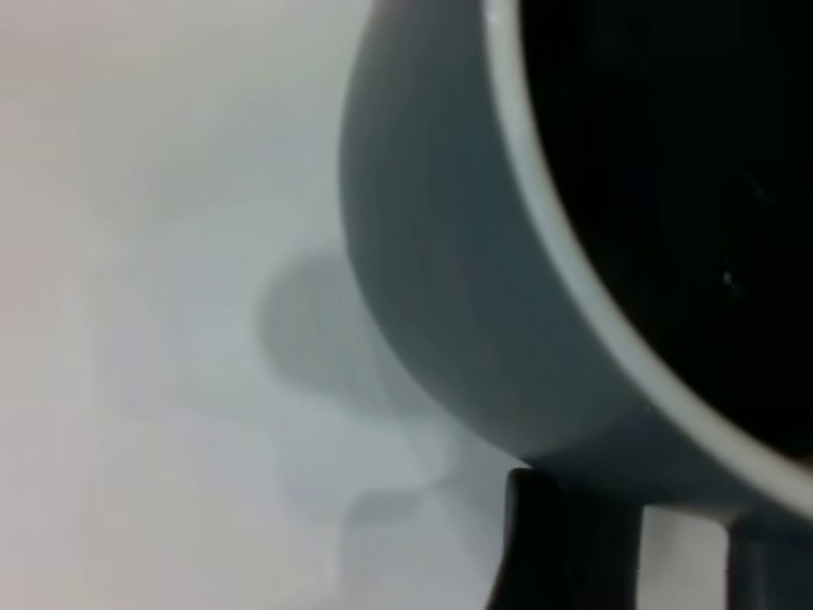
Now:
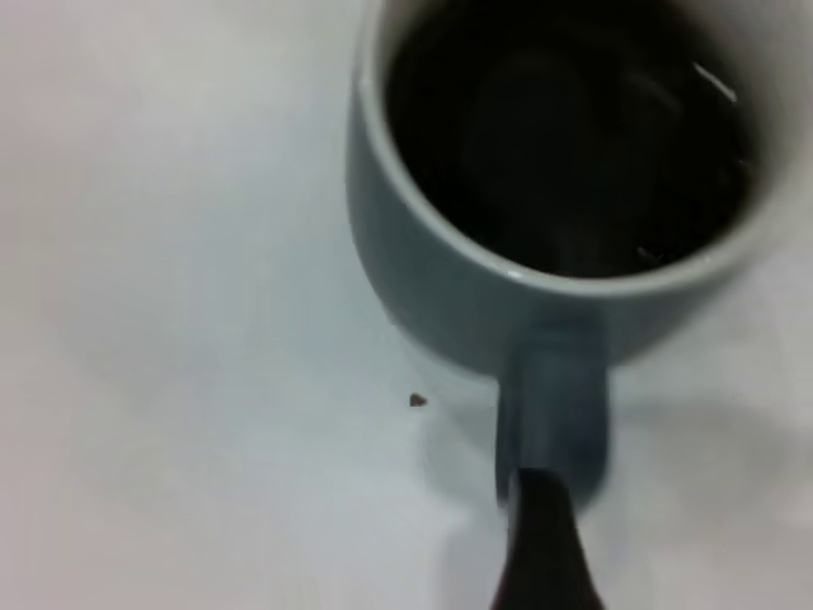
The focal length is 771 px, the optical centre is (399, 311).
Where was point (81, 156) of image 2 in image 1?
out of view
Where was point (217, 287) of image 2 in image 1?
out of view
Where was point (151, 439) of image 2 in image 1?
out of view
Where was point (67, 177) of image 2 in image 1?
out of view
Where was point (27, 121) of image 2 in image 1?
out of view
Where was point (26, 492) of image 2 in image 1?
out of view
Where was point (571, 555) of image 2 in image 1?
on the gripper
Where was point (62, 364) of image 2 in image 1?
out of view
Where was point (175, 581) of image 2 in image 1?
out of view
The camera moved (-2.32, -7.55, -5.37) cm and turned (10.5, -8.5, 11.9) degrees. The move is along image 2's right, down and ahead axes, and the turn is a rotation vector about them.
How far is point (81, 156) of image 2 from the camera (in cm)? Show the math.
Same point in image 1: out of view, so can't triangulate
Depth: about 26.1 cm
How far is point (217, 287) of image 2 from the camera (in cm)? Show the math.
Same point in image 1: out of view, so can't triangulate
Depth: about 24.8 cm
